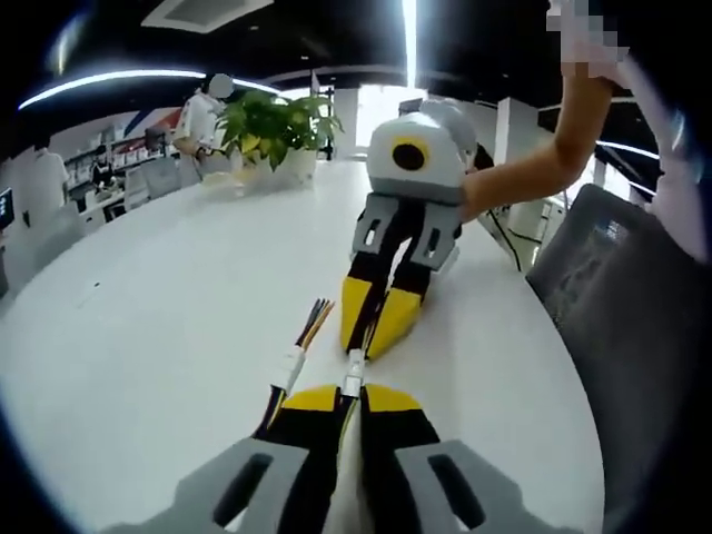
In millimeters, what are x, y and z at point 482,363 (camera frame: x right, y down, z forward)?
(96, 66, 150)

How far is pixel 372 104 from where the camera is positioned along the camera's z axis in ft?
13.736

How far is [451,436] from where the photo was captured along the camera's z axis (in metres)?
0.103

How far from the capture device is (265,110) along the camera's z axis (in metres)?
0.482

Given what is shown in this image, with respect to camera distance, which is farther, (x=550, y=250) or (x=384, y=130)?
(x=550, y=250)

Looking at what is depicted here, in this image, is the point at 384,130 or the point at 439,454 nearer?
the point at 439,454

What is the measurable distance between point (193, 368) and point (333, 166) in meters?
1.353

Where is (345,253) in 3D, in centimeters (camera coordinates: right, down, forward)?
(-1.2, -2.9, 29.3)

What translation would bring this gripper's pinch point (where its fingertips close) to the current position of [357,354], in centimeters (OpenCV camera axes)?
(0.4, 0.1, 2.4)

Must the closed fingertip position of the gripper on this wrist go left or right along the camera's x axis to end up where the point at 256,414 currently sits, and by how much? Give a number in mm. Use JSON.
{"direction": "left", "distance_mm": 55}

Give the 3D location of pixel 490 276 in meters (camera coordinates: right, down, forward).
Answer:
(0.170, 0.000, 0.262)

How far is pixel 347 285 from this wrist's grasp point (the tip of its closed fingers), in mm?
58

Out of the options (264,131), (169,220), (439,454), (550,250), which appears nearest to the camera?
(439,454)

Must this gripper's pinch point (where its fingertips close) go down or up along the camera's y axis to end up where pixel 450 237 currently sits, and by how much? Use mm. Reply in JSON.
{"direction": "up", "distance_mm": 79}

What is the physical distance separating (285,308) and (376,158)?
0.471ft

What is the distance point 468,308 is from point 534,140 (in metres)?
5.224

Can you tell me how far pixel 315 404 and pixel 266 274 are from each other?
0.600ft

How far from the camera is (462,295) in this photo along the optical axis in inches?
8.87

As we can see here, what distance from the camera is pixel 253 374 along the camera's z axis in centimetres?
13.6

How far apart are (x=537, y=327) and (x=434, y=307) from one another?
0.385 ft

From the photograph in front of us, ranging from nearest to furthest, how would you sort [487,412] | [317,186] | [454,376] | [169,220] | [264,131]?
[487,412]
[454,376]
[169,220]
[264,131]
[317,186]

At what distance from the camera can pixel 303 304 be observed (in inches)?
8.01

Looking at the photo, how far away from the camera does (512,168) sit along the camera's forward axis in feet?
0.679

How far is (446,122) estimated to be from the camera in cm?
13.6

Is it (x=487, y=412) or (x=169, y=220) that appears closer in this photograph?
(x=487, y=412)

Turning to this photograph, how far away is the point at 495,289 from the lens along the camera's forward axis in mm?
237

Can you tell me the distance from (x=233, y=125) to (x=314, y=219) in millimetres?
439
